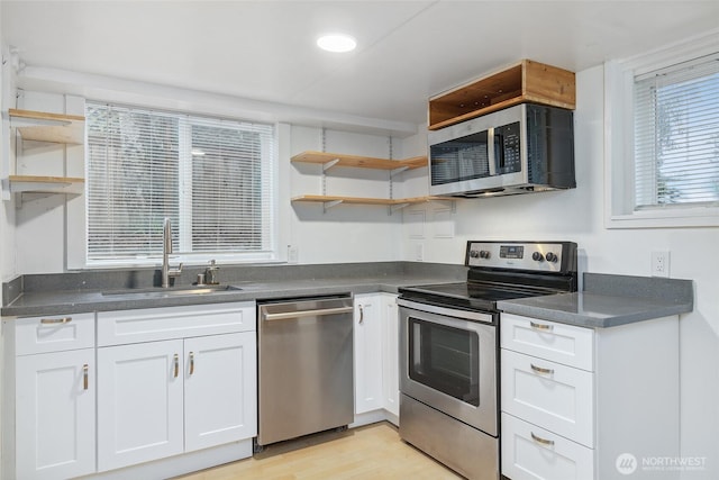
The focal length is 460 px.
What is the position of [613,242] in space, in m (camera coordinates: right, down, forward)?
(1.25, 0.01, 2.26)

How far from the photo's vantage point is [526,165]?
87.8 inches

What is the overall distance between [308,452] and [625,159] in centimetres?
228

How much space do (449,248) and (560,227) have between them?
2.93 feet

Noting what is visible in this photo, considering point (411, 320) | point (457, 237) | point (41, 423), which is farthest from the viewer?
point (457, 237)

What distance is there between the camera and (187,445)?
231cm

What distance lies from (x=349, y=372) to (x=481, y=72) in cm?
184

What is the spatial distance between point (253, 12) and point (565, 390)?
193 cm

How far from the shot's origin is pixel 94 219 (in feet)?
8.82

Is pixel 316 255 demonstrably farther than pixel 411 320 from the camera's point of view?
Yes

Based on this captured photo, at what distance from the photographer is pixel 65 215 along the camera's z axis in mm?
2553

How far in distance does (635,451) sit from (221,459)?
6.47 ft

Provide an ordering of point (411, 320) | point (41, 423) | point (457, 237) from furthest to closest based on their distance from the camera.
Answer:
point (457, 237) → point (411, 320) → point (41, 423)

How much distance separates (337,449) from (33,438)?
1.46 meters

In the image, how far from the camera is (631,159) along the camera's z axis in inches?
90.3

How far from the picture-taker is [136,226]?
111 inches

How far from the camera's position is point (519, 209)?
8.99 ft

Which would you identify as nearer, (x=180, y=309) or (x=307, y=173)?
(x=180, y=309)

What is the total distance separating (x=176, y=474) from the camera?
234cm

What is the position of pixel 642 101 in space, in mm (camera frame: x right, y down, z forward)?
(1390, -680, 2264)

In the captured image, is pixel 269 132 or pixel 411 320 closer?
pixel 411 320

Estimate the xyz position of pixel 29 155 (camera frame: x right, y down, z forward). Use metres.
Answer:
(-1.77, -0.45, 2.47)

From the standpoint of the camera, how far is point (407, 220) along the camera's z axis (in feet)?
12.1
